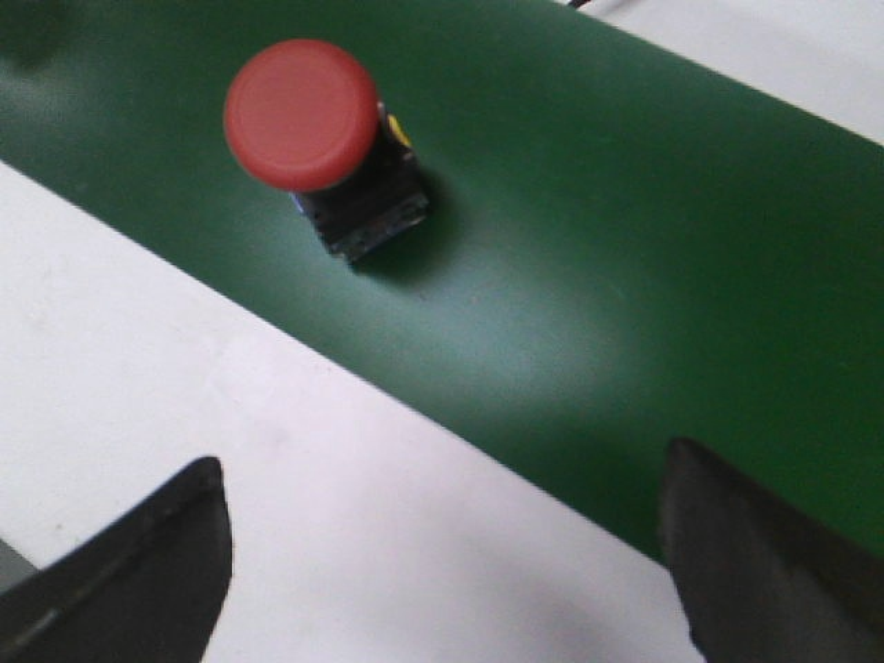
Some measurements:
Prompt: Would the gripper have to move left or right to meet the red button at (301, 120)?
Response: left

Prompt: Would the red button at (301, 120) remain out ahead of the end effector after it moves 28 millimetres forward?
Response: yes

